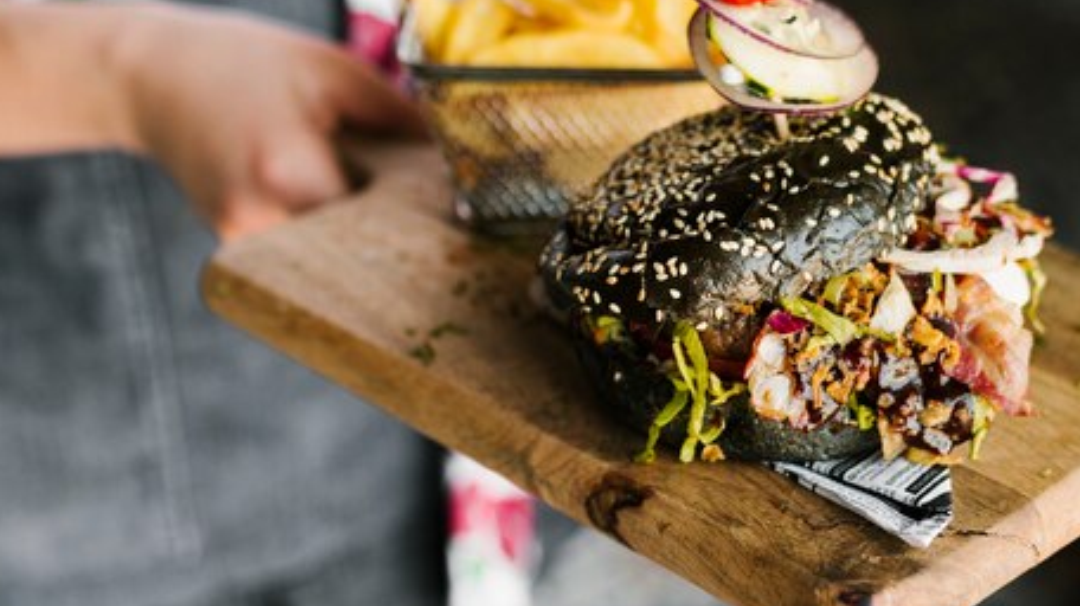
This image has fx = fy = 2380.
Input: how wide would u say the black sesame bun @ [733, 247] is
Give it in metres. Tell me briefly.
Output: Edge to edge, the black sesame bun @ [733, 247] spans 0.11 m.
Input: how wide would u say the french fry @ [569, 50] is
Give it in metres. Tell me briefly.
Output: Edge to edge, the french fry @ [569, 50] spans 0.01 m.
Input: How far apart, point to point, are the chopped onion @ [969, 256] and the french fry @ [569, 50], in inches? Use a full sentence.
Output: The actual distance between the chopped onion @ [969, 256] and the french fry @ [569, 50] is close to 6 in.
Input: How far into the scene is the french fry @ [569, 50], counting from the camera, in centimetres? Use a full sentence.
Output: From where the picture was taken, the french fry @ [569, 50] is about 73 cm away.
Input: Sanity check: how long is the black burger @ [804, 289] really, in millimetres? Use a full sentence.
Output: Measured along its longest side, the black burger @ [804, 289] is about 129 mm.
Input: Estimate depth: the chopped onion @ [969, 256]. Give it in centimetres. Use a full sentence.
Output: Seen from the camera, the chopped onion @ [969, 256] lies at a depth of 63 cm.
